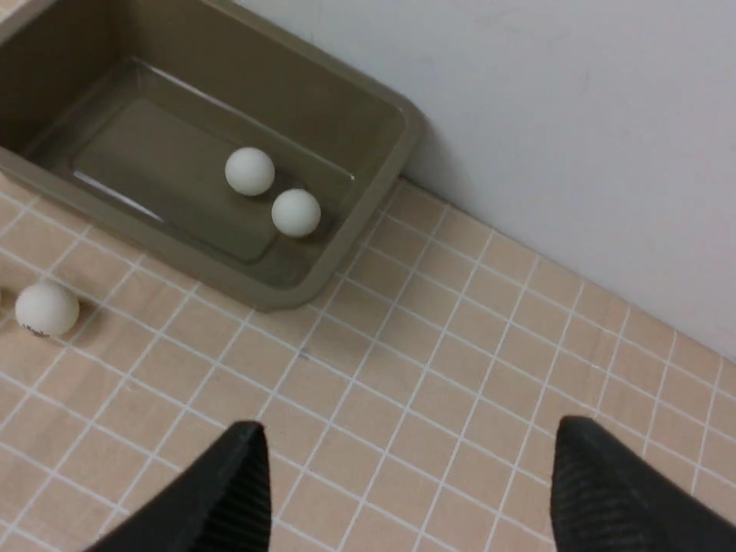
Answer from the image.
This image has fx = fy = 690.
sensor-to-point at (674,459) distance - 0.566 m
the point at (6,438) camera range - 0.469 m
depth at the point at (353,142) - 0.619 m
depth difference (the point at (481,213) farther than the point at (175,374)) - 0.132 m
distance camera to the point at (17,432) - 0.473 m
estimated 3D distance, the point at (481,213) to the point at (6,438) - 0.423 m
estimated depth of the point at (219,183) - 0.606 m
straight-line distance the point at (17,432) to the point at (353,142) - 0.347 m
